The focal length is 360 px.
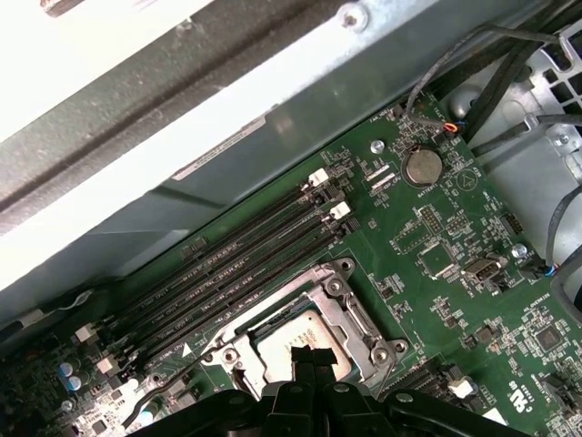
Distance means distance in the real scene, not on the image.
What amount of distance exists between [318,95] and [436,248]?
132 millimetres

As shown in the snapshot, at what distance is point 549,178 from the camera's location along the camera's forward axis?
0.720 ft

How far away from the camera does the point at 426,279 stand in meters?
0.205

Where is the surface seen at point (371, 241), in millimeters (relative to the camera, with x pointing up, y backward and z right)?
(-10, -204, 46)

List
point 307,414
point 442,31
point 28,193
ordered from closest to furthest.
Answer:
point 28,193, point 307,414, point 442,31

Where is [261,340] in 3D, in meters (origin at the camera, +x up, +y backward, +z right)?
(-0.064, -0.198, -0.016)

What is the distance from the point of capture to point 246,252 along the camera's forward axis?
0.664 feet

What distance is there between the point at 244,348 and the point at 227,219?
0.235 feet

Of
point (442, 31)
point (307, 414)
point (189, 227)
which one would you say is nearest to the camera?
point (307, 414)

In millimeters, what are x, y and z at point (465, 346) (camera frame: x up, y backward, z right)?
(-71, -205, 100)

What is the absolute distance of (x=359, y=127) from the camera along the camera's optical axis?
0.204 metres

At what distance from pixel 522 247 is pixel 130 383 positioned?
0.762 feet

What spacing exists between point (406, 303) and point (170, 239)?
137 mm

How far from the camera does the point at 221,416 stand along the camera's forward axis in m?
0.099

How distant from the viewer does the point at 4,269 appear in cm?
5.6

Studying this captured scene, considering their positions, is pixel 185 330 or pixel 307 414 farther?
pixel 185 330

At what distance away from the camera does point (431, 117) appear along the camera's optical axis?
20.5cm

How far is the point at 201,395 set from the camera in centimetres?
20.4

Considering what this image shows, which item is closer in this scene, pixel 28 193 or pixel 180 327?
pixel 28 193

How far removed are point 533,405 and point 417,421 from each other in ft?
0.507

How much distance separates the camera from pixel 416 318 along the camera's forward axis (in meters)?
0.205

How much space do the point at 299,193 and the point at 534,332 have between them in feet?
0.516
